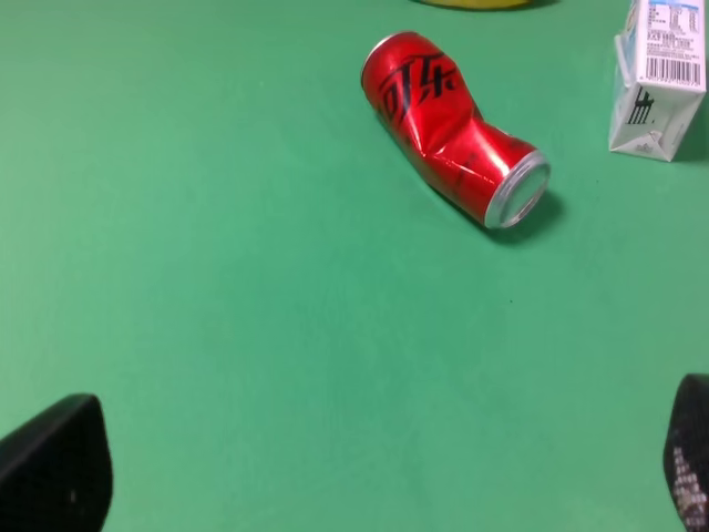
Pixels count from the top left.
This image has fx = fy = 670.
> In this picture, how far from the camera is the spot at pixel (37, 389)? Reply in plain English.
The spot at pixel (37, 389) lies at roughly 36.3 centimetres from the camera.
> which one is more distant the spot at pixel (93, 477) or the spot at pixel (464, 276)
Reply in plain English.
When the spot at pixel (93, 477) and the spot at pixel (464, 276) are compared by camera distance, the farther is the spot at pixel (464, 276).
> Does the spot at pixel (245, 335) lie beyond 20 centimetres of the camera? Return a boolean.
True
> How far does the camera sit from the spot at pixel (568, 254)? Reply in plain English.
In camera coordinates, the spot at pixel (568, 254) has a depth of 41.1 centimetres.
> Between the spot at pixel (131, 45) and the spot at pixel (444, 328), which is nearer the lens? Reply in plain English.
From the camera's viewpoint, the closer of the spot at pixel (444, 328) and the spot at pixel (131, 45) is the spot at pixel (444, 328).
